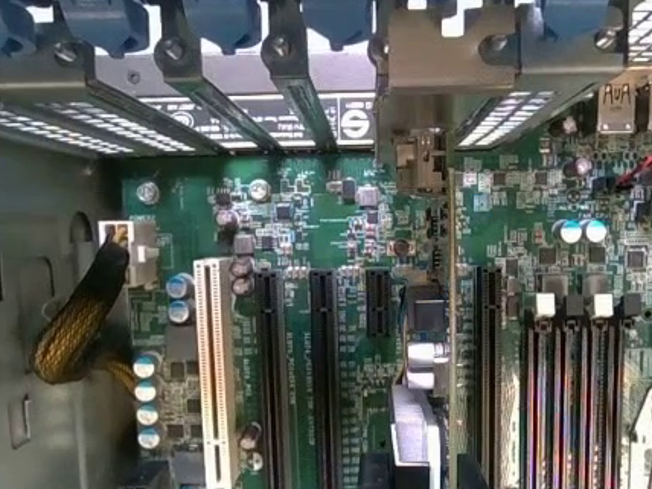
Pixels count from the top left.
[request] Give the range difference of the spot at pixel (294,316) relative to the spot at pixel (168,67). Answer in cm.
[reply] 10.8
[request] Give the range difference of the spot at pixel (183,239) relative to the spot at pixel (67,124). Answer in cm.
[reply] 7.6
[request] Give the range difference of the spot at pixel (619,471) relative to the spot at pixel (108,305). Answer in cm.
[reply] 4.7
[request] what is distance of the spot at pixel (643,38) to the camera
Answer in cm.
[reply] 15.7
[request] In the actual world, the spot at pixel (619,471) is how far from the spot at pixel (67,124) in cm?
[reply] 22.1
